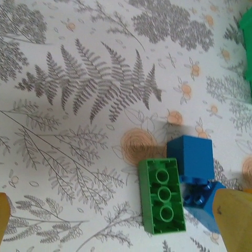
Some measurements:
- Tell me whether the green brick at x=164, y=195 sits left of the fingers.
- No.
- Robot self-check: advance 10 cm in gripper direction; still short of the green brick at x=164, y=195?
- No.
